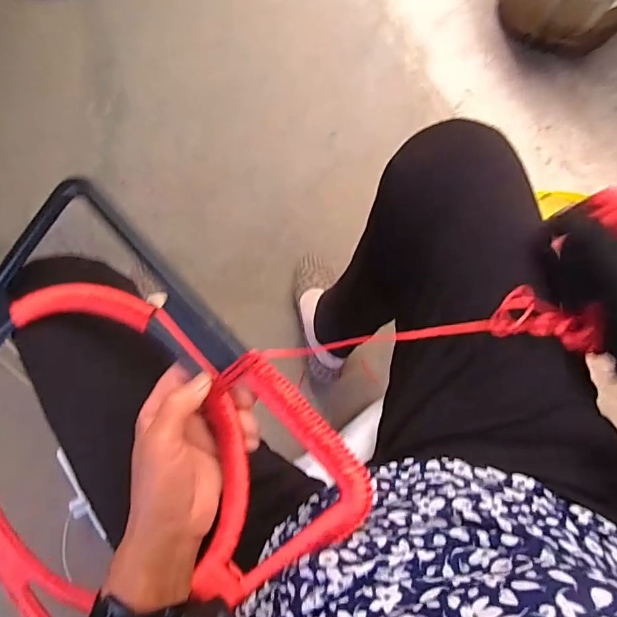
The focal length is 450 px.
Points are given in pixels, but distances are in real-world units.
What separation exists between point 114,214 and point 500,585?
33.5 centimetres

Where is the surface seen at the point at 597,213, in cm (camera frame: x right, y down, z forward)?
(20.8, -6.9, 35.3)

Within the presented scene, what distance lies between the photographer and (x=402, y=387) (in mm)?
456

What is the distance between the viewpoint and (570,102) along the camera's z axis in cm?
101.7

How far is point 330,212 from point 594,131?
56.9cm

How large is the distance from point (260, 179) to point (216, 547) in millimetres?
773

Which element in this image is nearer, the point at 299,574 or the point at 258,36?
the point at 299,574

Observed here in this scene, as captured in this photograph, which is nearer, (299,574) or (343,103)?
(299,574)

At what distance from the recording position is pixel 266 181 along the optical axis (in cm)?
95.1

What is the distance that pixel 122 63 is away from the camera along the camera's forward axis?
3.241ft

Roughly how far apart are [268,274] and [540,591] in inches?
28.45

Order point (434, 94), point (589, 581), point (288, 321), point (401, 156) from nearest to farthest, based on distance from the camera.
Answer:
1. point (589, 581)
2. point (401, 156)
3. point (288, 321)
4. point (434, 94)

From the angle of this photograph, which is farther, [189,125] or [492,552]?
[189,125]

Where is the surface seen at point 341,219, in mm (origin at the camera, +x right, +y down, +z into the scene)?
(58, -176, 909)

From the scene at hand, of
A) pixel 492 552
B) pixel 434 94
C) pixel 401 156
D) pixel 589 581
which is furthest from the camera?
pixel 434 94

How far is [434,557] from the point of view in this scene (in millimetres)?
283

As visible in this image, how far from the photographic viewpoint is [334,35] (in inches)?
40.85

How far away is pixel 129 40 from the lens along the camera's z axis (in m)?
1.00

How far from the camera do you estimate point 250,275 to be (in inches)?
35.08

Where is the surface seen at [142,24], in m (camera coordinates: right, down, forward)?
(-0.391, -0.654, 1.017)

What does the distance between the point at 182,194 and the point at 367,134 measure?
1.316 feet

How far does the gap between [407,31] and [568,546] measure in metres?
1.03

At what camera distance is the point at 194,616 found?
275 mm
